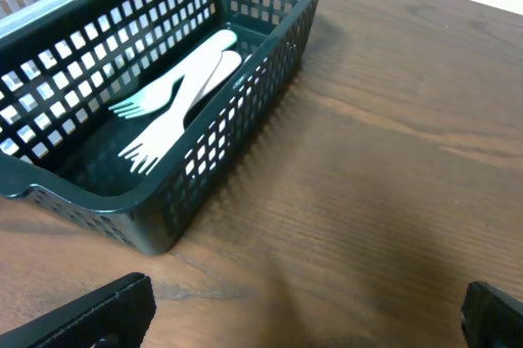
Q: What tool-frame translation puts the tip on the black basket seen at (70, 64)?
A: Left by 0.154 m, up by 0.052 m, forward by 0.154 m
